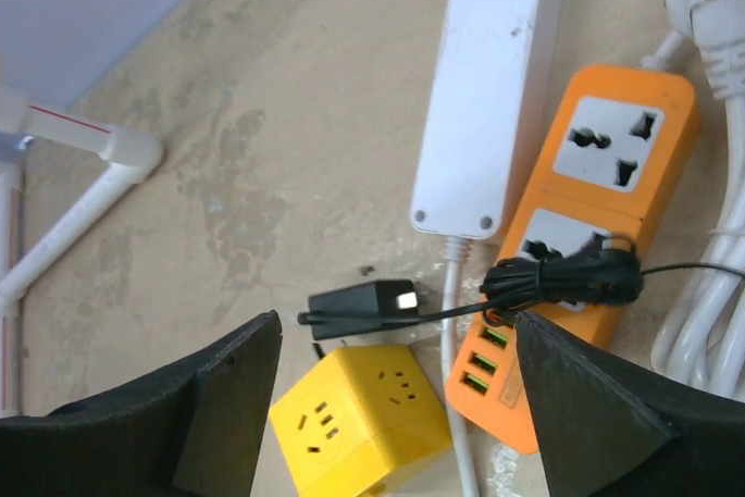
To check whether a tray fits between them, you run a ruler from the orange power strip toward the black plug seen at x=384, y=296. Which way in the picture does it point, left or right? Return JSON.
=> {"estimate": "left"}
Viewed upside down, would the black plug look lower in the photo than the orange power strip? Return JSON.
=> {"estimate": "no"}
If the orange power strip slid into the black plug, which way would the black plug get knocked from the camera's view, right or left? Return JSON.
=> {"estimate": "left"}
